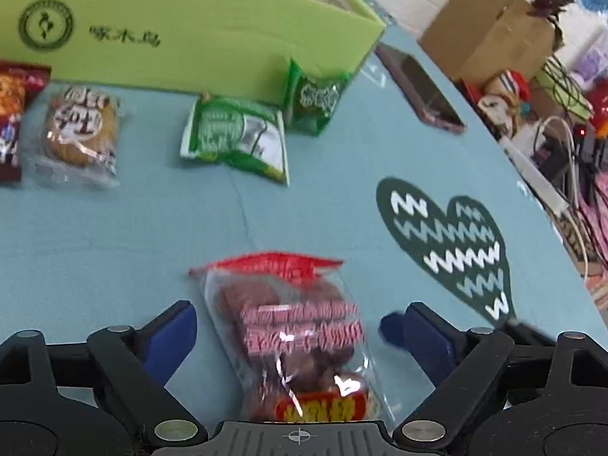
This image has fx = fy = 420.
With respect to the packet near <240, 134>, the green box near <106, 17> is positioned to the left in the frame.
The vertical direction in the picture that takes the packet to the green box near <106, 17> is up.
